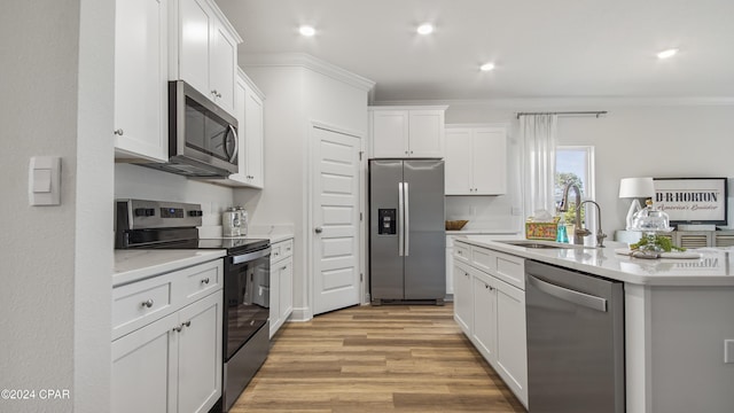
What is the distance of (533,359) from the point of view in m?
1.55

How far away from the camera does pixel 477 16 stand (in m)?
2.85

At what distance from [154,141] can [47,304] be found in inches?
45.0

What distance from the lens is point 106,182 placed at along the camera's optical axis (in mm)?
809

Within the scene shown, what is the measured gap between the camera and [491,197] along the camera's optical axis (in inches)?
193

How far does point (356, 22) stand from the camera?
9.54ft

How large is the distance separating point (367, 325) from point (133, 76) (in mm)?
2678

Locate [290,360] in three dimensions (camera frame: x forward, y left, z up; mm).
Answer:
(2438, 555, -1122)

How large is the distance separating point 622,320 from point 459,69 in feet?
11.5

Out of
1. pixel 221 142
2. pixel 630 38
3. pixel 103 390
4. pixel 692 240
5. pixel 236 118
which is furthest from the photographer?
pixel 692 240

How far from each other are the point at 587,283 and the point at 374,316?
8.68 ft

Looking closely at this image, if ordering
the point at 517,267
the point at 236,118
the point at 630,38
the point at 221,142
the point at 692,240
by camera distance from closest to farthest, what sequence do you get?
the point at 517,267, the point at 221,142, the point at 236,118, the point at 630,38, the point at 692,240

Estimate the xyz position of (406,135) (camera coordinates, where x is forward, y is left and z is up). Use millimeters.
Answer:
(4270, -504, 899)

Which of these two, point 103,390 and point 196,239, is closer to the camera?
point 103,390

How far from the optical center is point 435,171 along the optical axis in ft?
13.3

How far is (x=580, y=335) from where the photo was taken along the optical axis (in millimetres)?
1205

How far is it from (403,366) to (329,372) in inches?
20.1

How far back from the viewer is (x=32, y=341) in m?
0.69

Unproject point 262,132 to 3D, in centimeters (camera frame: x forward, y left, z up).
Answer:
(341, 107, 75)

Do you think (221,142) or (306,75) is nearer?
(221,142)

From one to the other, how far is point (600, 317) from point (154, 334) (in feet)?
5.00

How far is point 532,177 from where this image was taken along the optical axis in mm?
4797
